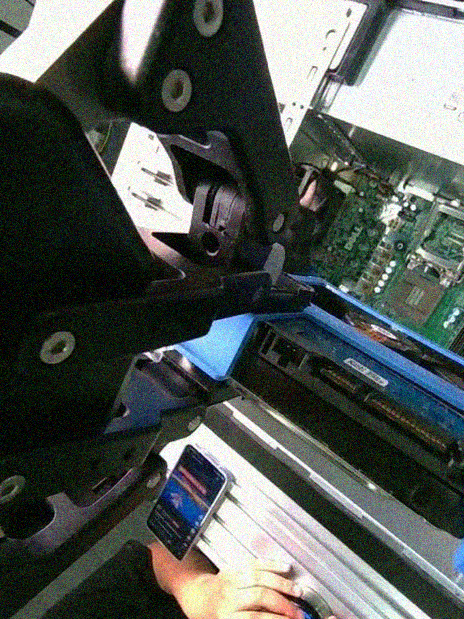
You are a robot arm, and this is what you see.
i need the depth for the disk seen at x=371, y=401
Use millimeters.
Approximately 119 millimeters.
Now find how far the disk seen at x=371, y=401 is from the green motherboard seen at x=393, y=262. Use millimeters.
It's about 324 millimeters.
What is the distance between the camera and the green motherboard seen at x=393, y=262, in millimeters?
It's 412 millimeters away.
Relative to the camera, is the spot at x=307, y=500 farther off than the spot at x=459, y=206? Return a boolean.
False
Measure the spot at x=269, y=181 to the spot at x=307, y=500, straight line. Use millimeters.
About 272 millimeters, straight-line.
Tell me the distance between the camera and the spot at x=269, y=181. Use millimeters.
96 millimeters from the camera.
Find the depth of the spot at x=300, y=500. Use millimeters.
It's 307 millimeters away.
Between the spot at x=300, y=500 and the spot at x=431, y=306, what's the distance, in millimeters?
Just about 220 millimeters.
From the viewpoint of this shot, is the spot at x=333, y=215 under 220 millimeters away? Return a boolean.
False
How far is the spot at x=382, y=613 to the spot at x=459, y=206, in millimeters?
Looks like 430 millimeters.
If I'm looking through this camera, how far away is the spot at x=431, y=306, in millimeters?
Its depth is about 400 millimeters.
